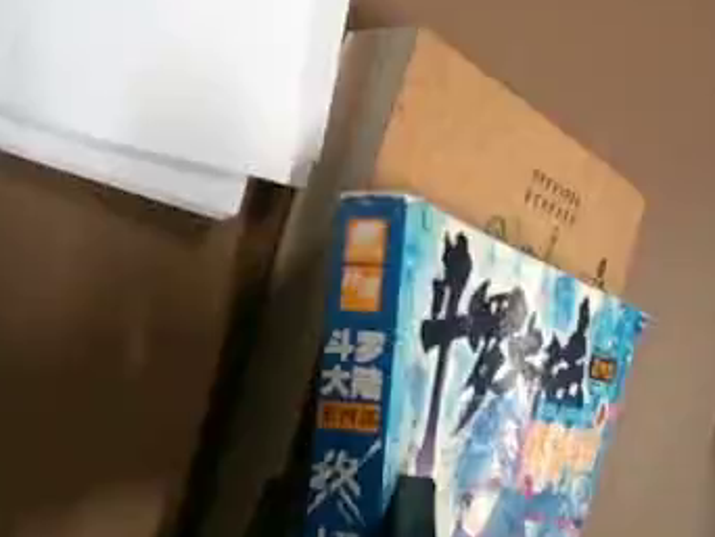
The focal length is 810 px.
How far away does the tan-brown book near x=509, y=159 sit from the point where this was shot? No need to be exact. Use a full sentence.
From the lens, the tan-brown book near x=509, y=159 is about 21cm away.
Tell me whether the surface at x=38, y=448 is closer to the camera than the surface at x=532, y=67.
Yes.
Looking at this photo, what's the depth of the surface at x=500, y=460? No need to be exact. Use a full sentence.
The camera is separated from the surface at x=500, y=460 by 20cm.
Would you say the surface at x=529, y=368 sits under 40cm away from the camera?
Yes.
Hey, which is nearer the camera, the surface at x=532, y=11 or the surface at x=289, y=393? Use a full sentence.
Weighing the surface at x=532, y=11 against the surface at x=289, y=393 for camera distance, the nearer is the surface at x=289, y=393.
